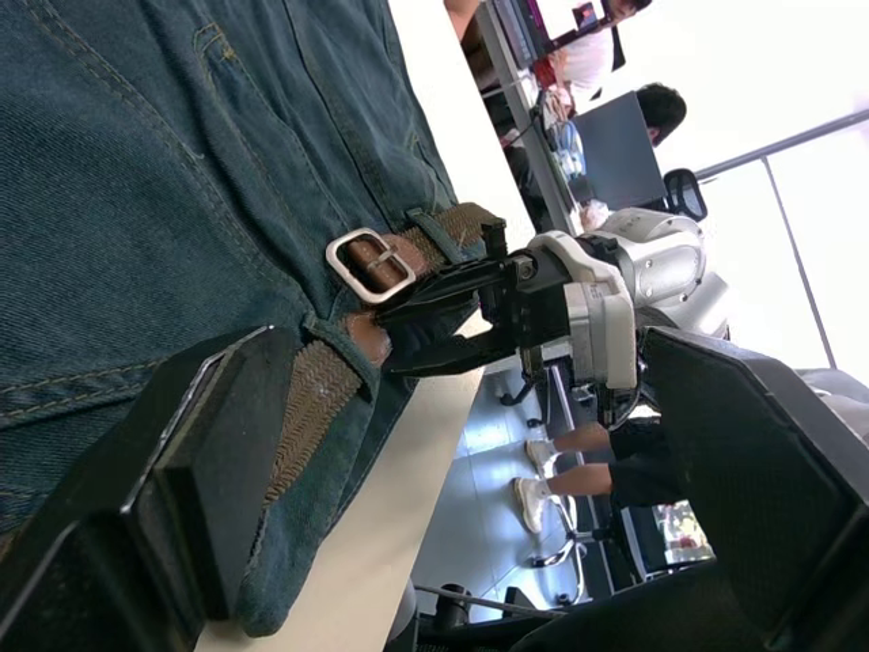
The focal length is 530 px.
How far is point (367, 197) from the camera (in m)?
0.330
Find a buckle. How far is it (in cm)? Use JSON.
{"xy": [363, 258], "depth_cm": 26.9}
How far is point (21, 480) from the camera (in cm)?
12.5
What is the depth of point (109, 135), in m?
0.173
